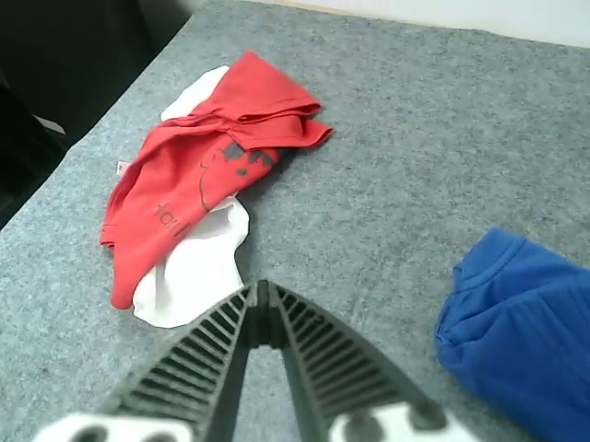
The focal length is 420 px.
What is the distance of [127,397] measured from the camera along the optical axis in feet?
0.275

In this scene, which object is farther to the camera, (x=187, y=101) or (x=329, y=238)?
(x=187, y=101)

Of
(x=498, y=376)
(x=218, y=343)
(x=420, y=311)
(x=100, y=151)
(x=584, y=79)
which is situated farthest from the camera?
(x=100, y=151)

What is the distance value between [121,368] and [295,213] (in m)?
0.199

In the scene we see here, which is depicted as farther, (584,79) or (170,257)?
(584,79)

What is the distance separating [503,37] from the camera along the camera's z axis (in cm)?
46.5

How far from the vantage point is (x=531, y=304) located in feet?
0.940

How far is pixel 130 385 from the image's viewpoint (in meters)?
0.087

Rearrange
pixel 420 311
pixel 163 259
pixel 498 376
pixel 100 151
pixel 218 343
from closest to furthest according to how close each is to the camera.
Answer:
pixel 218 343 < pixel 498 376 < pixel 420 311 < pixel 163 259 < pixel 100 151

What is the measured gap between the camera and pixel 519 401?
0.879 ft

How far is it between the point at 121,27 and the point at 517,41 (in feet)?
1.596

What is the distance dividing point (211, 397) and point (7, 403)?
0.359 metres

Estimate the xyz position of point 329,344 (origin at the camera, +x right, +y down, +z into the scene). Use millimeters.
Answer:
(9, 30, 101)

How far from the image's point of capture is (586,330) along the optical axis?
0.282m

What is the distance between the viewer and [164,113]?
47.2cm

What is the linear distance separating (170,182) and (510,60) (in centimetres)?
37.8

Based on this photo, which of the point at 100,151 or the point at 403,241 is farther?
the point at 100,151

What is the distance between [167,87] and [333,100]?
8.40 inches

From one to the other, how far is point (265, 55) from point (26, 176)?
817mm

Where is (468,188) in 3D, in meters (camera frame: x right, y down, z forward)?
(0.158, -0.030, 0.375)

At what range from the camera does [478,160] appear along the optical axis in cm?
38.8

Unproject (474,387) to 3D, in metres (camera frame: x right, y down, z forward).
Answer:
(0.120, 0.110, 0.277)

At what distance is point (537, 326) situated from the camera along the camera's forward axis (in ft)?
0.928
